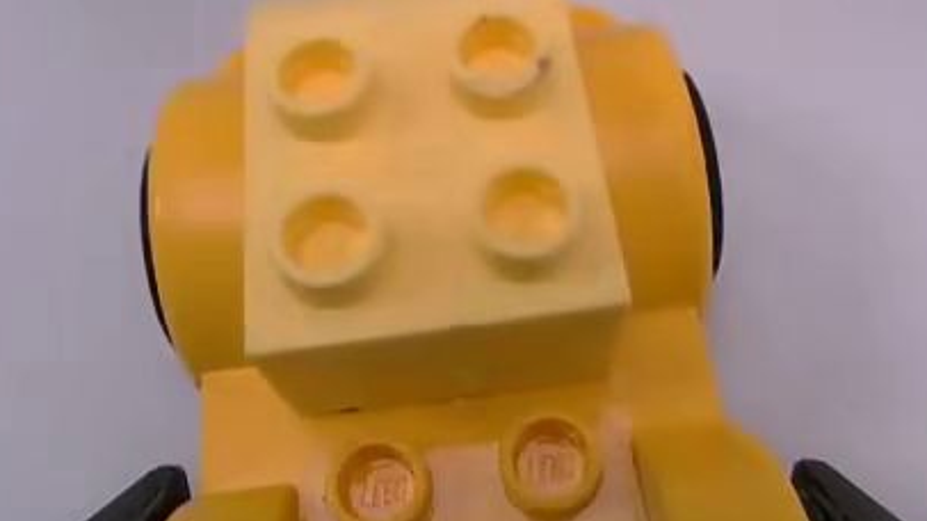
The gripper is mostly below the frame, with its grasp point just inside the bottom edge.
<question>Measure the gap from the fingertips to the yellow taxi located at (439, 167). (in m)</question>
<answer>0.040</answer>
